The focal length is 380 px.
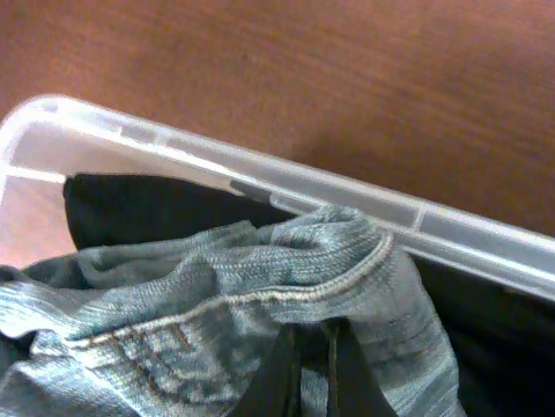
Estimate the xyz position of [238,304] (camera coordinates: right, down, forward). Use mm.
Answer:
(-10, 26, 102)

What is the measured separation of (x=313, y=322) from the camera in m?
0.094

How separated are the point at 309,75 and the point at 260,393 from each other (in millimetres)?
221

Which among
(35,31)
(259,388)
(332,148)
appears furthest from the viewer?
(35,31)

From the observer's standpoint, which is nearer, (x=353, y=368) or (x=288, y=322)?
(x=353, y=368)

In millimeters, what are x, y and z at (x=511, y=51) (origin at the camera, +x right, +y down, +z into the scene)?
(133, -89, 203)

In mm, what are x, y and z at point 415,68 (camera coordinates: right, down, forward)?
(84, -85, 223)

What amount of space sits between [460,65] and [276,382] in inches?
8.51

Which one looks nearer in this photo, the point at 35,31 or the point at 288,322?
the point at 288,322

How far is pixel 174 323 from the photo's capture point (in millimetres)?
106

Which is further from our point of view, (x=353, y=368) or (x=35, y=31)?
(x=35, y=31)

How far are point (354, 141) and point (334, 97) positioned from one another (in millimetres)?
32

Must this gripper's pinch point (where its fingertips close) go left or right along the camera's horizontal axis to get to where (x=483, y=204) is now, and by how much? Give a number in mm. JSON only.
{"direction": "right", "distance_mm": 111}

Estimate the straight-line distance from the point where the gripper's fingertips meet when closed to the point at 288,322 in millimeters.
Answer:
6

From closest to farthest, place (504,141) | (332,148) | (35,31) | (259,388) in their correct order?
(259,388), (504,141), (332,148), (35,31)

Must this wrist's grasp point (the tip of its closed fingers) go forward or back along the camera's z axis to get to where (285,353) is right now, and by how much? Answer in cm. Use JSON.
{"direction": "back", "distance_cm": 1.9}

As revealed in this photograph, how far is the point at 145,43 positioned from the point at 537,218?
29.9cm

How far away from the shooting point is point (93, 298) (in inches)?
4.71

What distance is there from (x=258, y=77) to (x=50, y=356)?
8.02 inches

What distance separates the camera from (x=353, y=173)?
0.232 metres

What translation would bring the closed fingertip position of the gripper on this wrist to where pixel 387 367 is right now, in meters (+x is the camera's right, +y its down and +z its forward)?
(0.024, 0.007, 0.002)

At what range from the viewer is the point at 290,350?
0.253 feet

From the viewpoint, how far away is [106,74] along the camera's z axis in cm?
31.2

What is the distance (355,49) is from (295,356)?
214 mm

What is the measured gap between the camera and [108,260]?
0.141m

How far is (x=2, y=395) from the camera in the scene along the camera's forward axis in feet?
0.410

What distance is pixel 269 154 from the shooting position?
0.254 m
